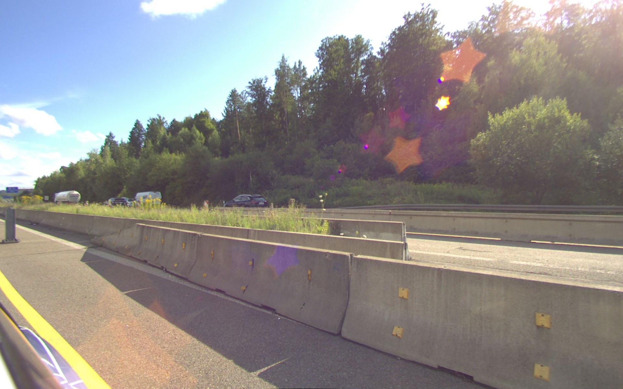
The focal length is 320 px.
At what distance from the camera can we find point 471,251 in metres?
7.68

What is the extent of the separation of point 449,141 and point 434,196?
1761 cm

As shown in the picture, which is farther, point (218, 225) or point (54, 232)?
point (54, 232)

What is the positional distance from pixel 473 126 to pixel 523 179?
910 inches

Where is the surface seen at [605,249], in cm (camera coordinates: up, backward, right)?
(-129, -767, 709)

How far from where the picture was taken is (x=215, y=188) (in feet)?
156

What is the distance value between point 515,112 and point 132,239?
22.8 m

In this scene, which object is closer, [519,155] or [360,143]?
[519,155]

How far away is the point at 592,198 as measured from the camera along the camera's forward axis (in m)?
24.0

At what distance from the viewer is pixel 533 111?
20.8 m

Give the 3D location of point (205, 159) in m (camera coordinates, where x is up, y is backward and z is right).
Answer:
(5.31, -51.38, -16.11)

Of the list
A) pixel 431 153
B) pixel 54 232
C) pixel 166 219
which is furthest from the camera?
pixel 431 153

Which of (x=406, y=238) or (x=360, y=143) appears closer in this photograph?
(x=406, y=238)

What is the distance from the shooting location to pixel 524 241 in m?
9.21

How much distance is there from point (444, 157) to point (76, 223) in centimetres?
3431

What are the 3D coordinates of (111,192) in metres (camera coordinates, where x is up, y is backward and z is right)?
(0.21, -77.31, -46.60)

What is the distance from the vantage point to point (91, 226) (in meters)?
13.9

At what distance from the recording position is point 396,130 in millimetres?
49517

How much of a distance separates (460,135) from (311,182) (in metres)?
19.9

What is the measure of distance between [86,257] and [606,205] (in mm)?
26143

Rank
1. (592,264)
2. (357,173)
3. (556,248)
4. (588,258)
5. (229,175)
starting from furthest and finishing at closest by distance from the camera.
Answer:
(229,175)
(357,173)
(556,248)
(588,258)
(592,264)

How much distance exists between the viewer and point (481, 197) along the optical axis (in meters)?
28.5

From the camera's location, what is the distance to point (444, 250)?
790cm
